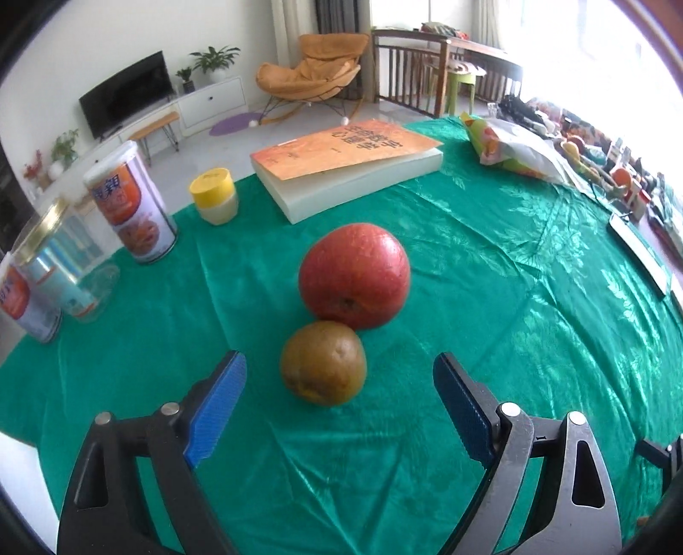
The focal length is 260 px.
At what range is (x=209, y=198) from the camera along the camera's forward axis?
0.223 metres

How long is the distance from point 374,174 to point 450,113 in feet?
5.781

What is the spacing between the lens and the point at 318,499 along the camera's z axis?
11.2 cm

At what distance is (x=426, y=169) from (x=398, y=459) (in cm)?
28.8

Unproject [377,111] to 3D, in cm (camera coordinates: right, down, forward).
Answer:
(30.9, -132.4, 171.8)

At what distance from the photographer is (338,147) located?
26.6 cm

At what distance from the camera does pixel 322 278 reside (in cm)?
13.8

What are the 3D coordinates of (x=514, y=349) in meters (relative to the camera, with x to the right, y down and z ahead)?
(0.127, 0.048, 0.155)

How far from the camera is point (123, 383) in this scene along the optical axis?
0.152m

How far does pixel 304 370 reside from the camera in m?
0.122

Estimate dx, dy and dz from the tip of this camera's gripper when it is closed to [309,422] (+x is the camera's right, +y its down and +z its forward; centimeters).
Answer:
(-1.7, 4.8, 1.0)

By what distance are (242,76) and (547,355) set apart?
8.843ft

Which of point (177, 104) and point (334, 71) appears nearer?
point (334, 71)

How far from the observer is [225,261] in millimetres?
219

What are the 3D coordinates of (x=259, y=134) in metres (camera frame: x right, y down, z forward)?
(-0.554, -1.048, 1.595)

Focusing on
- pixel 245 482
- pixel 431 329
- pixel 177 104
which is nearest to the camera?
pixel 245 482

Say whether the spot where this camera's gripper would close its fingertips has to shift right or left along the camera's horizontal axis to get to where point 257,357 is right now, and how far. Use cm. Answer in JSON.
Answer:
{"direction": "left", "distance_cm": 5.4}

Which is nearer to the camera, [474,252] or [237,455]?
[237,455]

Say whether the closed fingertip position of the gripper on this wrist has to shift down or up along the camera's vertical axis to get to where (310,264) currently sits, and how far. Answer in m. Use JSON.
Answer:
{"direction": "up", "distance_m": 0.045}

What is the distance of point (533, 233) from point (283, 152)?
29.3cm

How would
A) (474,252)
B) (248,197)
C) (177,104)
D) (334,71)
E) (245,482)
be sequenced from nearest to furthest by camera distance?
(245,482)
(474,252)
(248,197)
(334,71)
(177,104)

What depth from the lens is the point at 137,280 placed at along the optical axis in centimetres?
21.5

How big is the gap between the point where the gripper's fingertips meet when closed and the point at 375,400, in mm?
45

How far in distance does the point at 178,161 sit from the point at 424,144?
75.87 inches

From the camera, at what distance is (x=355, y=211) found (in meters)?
0.246

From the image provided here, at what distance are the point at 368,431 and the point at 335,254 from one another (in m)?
0.103

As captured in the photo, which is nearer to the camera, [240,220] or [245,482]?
[245,482]
